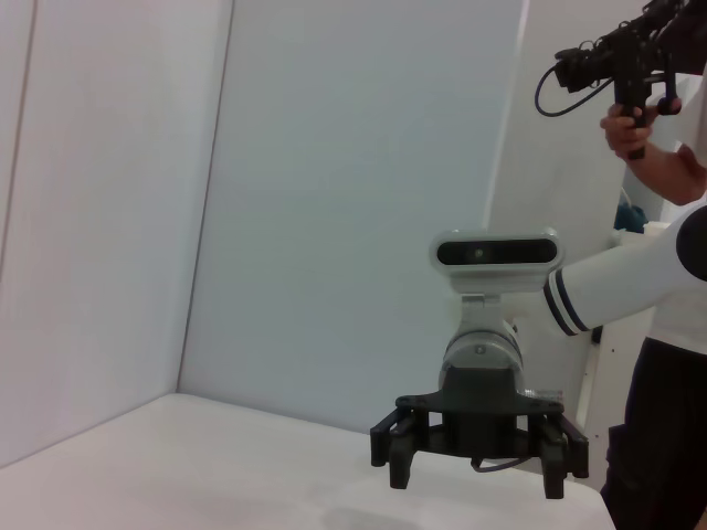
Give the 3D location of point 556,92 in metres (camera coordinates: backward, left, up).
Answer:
(-1.700, -0.526, 0.443)

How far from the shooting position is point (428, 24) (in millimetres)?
822

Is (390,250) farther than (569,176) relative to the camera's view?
No

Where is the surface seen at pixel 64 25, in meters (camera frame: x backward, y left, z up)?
(-0.579, 0.240, 0.207)

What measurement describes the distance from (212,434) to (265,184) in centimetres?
32.5

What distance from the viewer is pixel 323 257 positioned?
89.2 centimetres

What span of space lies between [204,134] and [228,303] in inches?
8.97

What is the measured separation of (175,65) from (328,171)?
227 millimetres

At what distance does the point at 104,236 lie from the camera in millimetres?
706

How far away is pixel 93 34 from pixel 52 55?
5.8cm

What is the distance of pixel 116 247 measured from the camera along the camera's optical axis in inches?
28.79

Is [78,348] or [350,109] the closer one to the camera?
[78,348]

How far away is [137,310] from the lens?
2.630 ft

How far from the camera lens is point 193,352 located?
0.937 meters

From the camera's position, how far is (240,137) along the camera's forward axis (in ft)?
2.908

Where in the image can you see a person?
(663, 331)

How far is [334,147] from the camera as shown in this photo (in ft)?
2.841

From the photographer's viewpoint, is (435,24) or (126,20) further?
(435,24)
